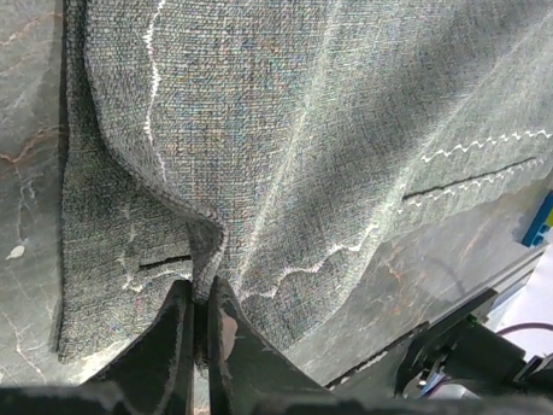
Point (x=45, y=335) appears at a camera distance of 15 cm.
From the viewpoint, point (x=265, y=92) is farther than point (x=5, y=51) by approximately 5 cm.
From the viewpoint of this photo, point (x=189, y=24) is 13 cm away.
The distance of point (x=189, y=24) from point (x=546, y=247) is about 77 cm.
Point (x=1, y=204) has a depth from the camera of 12 cm.
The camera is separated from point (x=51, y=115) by 12 cm.
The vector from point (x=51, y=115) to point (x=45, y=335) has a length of 7 cm.
